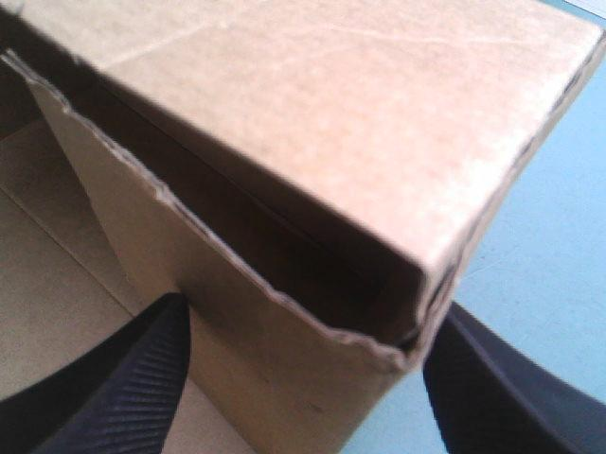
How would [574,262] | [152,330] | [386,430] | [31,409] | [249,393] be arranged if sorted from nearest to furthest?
[31,409] < [152,330] < [249,393] < [386,430] < [574,262]

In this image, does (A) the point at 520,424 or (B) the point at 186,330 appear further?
(B) the point at 186,330

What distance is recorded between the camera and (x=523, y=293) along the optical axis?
274 millimetres

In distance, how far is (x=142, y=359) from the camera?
0.090 meters

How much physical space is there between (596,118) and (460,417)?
345mm

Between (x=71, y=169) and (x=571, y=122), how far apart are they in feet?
1.168

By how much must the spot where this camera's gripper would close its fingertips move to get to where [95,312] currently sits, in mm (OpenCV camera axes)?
(-109, 24, 124)

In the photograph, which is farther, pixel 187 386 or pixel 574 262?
pixel 574 262

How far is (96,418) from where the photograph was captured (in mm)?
70

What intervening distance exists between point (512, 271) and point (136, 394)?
0.250 m

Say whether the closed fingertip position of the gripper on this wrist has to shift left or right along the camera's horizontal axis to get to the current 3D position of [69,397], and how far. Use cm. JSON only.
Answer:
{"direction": "left", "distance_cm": 3.7}

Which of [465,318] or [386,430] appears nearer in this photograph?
[465,318]

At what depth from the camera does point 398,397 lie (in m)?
0.236

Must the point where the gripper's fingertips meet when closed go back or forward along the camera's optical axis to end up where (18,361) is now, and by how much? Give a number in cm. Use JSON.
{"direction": "forward", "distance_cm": 10.8}

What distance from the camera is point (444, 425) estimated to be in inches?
4.20

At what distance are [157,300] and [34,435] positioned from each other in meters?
0.051

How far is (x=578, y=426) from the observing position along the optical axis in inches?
2.65

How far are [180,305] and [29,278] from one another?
185 mm

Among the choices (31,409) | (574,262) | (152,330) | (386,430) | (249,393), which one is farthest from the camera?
(574,262)

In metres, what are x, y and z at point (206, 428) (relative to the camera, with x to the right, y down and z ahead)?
(-0.044, 0.105, 0.221)

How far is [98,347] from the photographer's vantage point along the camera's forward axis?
0.090 meters

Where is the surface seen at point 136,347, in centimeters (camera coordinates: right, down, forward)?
(-3.1, 2.7, 9.0)

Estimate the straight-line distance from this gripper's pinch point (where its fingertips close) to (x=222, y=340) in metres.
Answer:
0.025

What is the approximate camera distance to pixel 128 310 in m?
0.249

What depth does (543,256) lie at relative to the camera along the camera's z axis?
289 millimetres

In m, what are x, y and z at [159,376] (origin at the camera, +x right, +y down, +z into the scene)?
(-0.030, 0.036, 0.099)

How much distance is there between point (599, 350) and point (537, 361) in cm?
3.8
